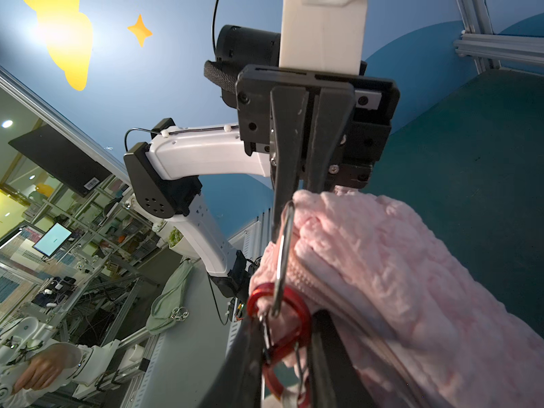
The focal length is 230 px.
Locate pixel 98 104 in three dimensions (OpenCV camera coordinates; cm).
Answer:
(-52.5, -28.0, 68.6)

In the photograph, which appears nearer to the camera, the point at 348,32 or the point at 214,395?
the point at 214,395

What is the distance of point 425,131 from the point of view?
23.19 inches

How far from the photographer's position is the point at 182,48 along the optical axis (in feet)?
1.945

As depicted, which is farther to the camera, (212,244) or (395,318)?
(212,244)

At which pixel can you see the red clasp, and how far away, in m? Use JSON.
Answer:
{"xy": [301, 312], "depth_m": 0.079}

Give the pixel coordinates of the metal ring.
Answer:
(283,254)

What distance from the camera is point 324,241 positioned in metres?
0.084

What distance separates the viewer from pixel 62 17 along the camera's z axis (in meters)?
0.569

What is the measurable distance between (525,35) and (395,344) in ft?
2.344

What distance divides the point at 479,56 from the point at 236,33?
2.081 ft

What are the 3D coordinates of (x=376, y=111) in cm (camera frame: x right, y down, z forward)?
(6.6, -5.5, 14.3)

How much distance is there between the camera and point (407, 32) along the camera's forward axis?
1.781 feet

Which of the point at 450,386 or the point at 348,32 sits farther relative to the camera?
the point at 348,32

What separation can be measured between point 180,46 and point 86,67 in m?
0.282

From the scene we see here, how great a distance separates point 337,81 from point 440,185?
45.4cm

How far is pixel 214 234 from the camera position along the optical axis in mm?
492

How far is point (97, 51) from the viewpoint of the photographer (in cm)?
60.8

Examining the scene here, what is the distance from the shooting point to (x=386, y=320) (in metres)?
0.079
